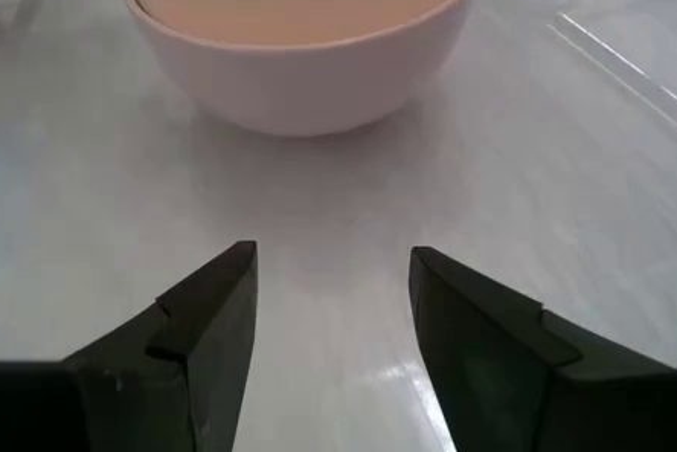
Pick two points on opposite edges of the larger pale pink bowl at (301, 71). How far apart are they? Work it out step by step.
Real span ≈ 14.2 cm
Opposite edges: (160, 59), (459, 33)
Span in the image = sqrt((459 - 160)^2 + (59 - 33)^2) = 300 px
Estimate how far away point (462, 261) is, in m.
0.22
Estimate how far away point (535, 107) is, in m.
0.28
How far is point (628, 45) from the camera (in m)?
0.32
